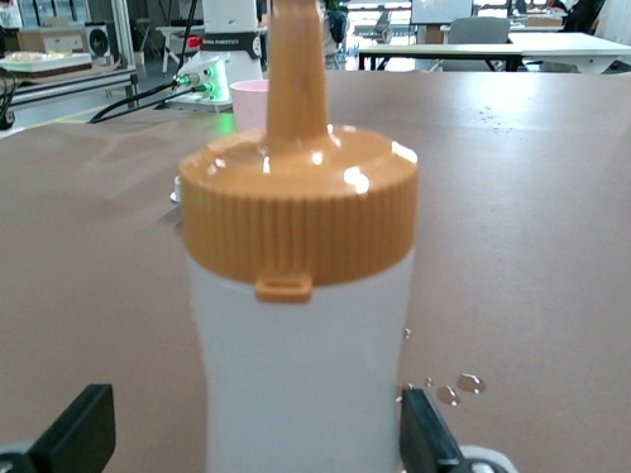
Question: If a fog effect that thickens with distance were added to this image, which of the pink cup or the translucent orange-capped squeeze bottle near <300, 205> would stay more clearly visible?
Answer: the translucent orange-capped squeeze bottle

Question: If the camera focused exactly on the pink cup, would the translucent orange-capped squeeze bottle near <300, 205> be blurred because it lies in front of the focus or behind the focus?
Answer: in front of the focus

